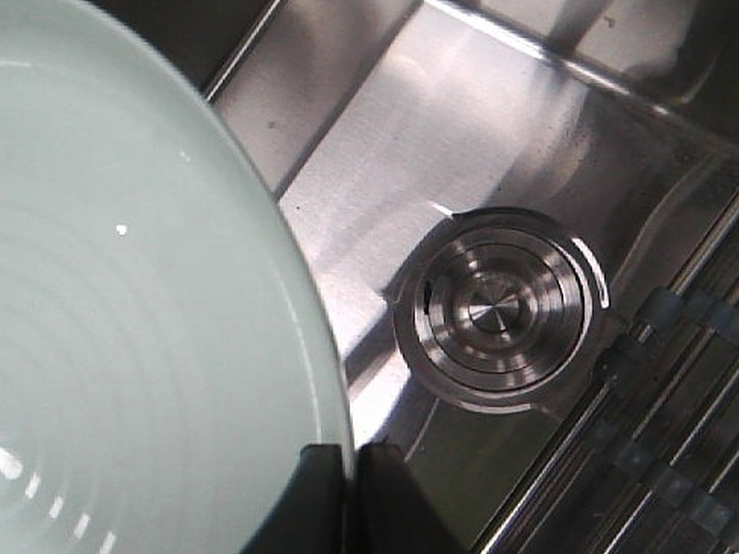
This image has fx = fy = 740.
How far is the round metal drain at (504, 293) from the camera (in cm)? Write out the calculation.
True span ≈ 13.1 cm
Edge pixels: (421, 378), (564, 234)
Apparent span = √((564 − 421)² + (378 − 234)²) = 203 px
Depth = focal length × true span ÷ apparent span = 740 × 13.1 ÷ 203 = 47.8 cm
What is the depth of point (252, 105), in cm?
57.5
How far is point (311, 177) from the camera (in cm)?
54.5
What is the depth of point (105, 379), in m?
0.146
